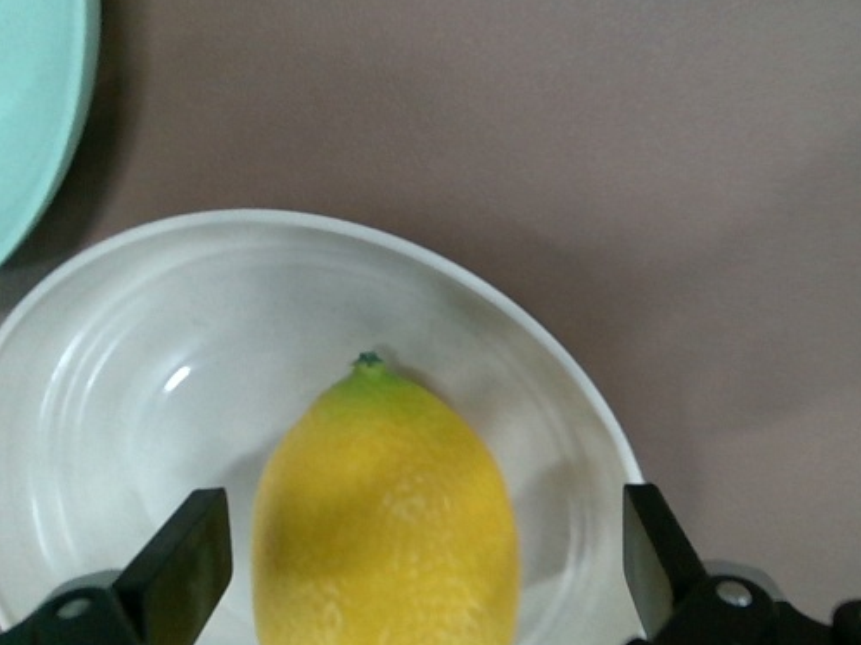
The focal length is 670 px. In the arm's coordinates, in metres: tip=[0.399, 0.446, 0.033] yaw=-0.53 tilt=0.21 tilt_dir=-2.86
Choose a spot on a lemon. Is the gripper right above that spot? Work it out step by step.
Lemon: at (386, 517)
Where the gripper would land: (428, 495)
Error right in the image ≈ -0.002 m
Error up in the image ≈ 0.014 m (measured parallel to the ground, though from here the point appears below the landing spot)
Image right, in the arm's axes = (cos(yaw), sin(yaw)) = (cos(-0.53), sin(-0.53)) = (0.863, -0.506)
Image up, in the arm's axes = (-sin(yaw), cos(yaw)) = (0.506, 0.863)
Move = error right · image right + error up · image up = -0.002 · (0.863, -0.506) + 0.014 · (0.506, 0.863) = (0.005, 0.013) m
Target = tip + move = (0.399, 0.446) + (0.005, 0.013) = (0.404, 0.459) m
Length of the move = √(0.005² + 0.013²) = 0.014 m
Lined up (within 0.02 m)? 0.014 < 0.02, so yes
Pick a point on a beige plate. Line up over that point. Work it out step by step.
Beige plate: at (90, 407)
Where the gripper would land: (428, 495)
Error right in the image ≈ -0.098 m
Error up in the image ≈ 0.011 m
Image right, in the arm's axes = (cos(yaw), sin(yaw)) = (cos(-0.53), sin(-0.53)) = (0.863, -0.506)
Image up, in the arm's axes = (-sin(yaw), cos(yaw)) = (0.506, 0.863)
Move = error right · image right + error up · image up = -0.098 · (0.863, -0.506) + 0.011 · (0.506, 0.863) = (-0.079, 0.059) m
Target = tip + move = (0.399, 0.446) + (-0.079, 0.059) = (0.320, 0.505) m
Length of the move = √((-0.079)² + 0.059²) = 0.099 m
Lined up before the move (within 0.02 m)? 0.099 ≥ 0.02, so no
